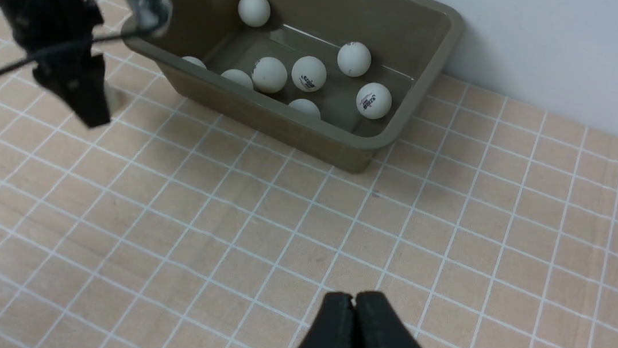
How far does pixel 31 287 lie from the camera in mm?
478

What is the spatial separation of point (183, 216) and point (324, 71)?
22.7cm

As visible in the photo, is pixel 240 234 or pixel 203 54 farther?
pixel 203 54

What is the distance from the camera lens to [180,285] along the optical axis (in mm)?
480

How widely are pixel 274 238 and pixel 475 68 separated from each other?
0.321m

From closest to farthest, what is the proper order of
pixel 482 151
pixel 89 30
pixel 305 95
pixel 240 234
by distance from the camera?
pixel 89 30 < pixel 240 234 < pixel 482 151 < pixel 305 95

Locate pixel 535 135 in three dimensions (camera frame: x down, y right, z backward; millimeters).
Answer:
(-44, 258, -586)

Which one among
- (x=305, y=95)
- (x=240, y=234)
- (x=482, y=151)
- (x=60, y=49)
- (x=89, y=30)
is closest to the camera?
(x=60, y=49)

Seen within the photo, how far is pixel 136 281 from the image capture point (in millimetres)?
482

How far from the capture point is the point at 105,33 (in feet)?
2.200

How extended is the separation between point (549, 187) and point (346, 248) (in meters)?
0.232

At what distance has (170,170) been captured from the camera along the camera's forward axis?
0.553 m

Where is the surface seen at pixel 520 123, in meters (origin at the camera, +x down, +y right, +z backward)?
(-0.059, 0.244, -0.596)

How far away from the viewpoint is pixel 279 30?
2.224 feet

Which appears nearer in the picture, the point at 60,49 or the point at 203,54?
the point at 60,49

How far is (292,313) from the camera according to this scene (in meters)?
0.464

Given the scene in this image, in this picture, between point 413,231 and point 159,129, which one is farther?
point 159,129

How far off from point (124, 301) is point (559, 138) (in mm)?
487

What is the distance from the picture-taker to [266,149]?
0.571m

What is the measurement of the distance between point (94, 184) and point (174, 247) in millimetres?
115

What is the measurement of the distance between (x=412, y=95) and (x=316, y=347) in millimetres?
431

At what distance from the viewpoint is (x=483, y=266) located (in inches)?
19.34

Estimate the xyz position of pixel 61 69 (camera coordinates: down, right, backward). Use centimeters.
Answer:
(-7.8, -18.5, -40.7)
